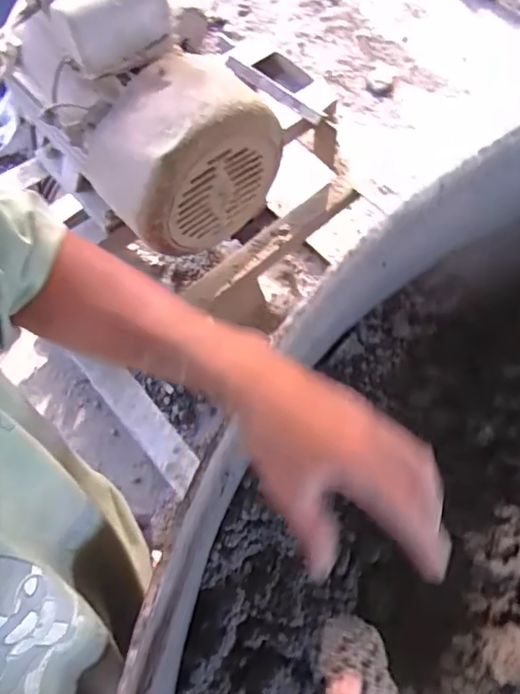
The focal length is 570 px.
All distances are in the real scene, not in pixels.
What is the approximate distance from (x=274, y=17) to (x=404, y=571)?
79.01 inches

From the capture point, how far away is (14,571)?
28.4 centimetres

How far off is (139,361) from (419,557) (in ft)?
0.725

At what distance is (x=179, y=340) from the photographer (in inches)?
14.85

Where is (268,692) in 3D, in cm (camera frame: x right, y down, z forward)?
(0.8, 32.8, 56.4)

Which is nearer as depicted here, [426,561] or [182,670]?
[426,561]

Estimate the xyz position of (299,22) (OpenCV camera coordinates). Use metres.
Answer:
(0.142, -1.179, 1.980)

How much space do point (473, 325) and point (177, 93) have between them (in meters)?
0.465

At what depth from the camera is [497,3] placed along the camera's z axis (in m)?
2.032

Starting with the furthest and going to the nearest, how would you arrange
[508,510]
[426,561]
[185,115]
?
[185,115] → [508,510] → [426,561]

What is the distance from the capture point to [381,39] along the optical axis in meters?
1.942

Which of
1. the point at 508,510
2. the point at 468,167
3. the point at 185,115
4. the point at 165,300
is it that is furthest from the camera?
the point at 185,115

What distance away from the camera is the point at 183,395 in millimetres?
1494

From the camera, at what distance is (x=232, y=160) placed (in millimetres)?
727

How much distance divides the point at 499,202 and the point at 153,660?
0.562 metres

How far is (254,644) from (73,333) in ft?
1.220

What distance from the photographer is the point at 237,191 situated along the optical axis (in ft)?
2.598

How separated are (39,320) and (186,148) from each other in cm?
34.1

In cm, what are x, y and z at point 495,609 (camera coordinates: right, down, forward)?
(22.1, 24.5, 55.1)

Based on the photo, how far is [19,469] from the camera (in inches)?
13.03

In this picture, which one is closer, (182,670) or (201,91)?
(182,670)

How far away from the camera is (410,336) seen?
2.318 ft
